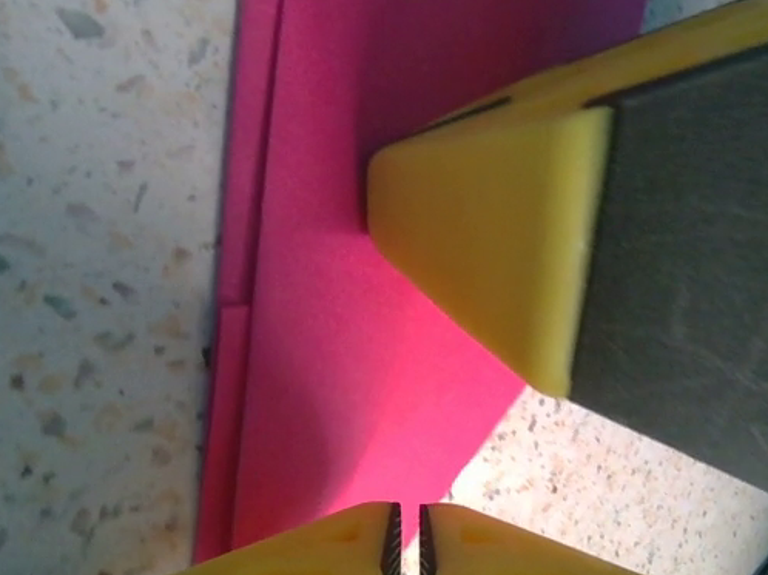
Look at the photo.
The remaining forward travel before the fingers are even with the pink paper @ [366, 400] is 1.8 centimetres.
